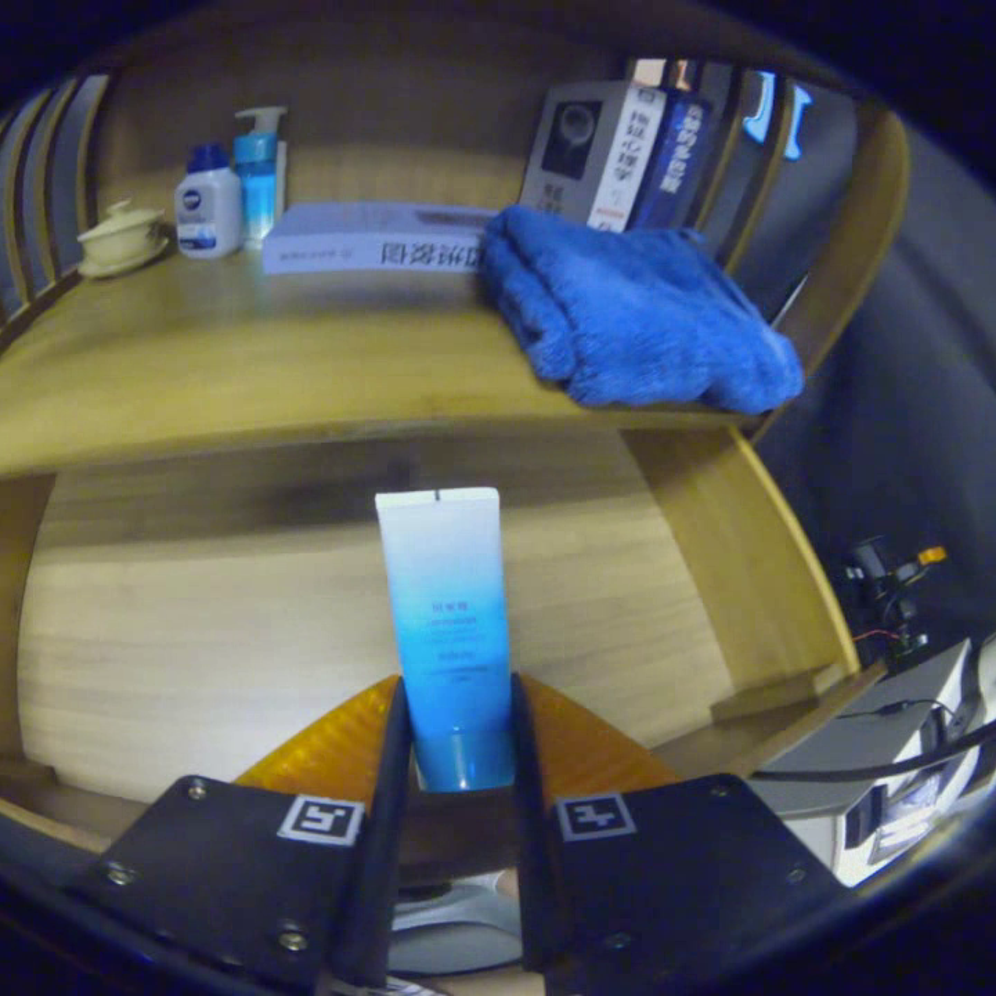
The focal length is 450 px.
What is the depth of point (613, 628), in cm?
26.6
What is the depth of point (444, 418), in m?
0.185
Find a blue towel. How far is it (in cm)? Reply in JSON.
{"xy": [632, 311], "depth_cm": 17.2}
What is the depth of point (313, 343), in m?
0.206
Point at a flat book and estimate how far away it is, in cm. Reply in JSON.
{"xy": [378, 238], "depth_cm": 25.1}
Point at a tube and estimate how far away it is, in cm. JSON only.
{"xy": [447, 609], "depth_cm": 13.1}
